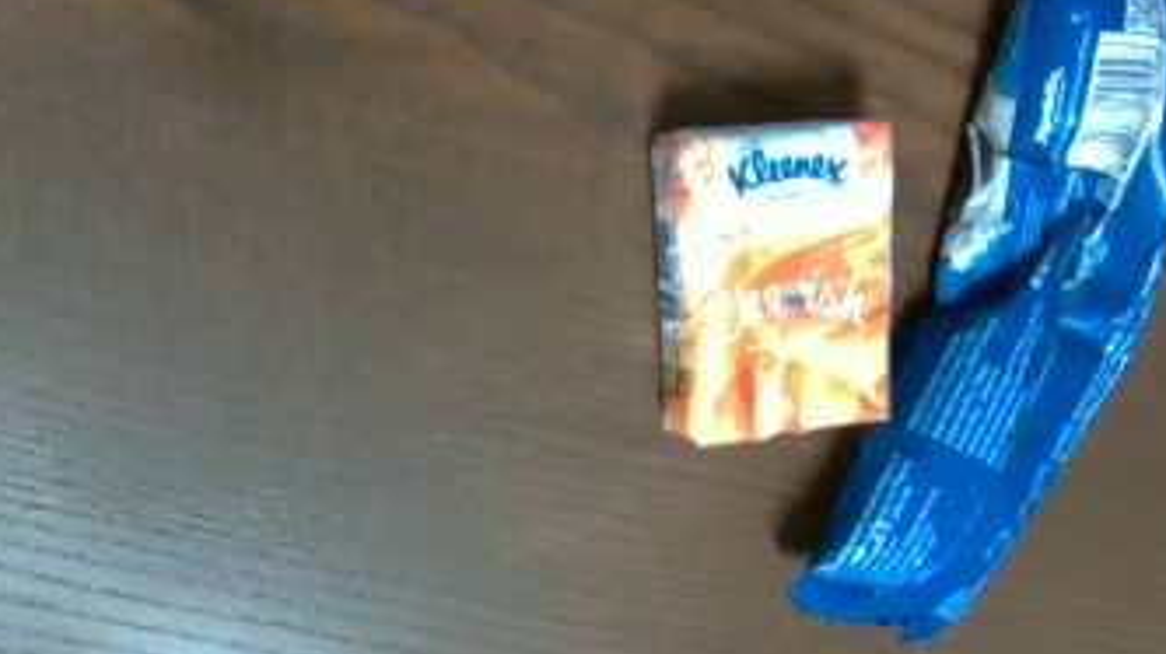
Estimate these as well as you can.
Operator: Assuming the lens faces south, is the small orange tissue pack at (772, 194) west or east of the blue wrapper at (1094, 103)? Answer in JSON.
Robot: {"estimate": "east"}
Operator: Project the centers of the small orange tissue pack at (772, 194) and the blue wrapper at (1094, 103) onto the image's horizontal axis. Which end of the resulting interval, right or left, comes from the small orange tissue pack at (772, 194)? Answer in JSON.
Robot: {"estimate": "left"}
